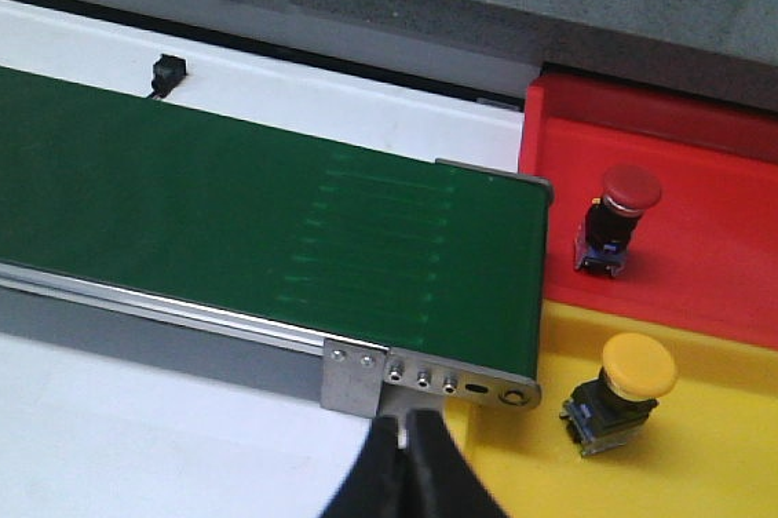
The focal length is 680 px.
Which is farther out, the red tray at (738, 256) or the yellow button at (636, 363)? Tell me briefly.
Looks like the red tray.

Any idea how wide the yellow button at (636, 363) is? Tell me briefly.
Approximately 3.6 cm.

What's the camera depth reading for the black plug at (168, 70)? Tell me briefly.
Roughly 56.0 cm.

